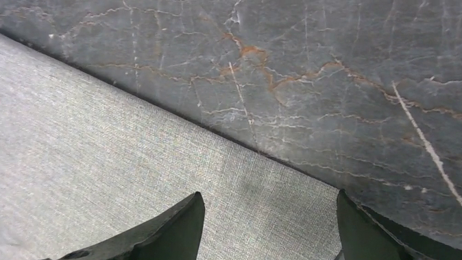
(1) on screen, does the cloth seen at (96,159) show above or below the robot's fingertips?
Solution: Above.
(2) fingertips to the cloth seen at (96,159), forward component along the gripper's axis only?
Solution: About 6.0 cm.
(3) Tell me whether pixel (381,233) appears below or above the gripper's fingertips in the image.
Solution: Below.
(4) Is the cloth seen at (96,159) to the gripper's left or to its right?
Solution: Left.
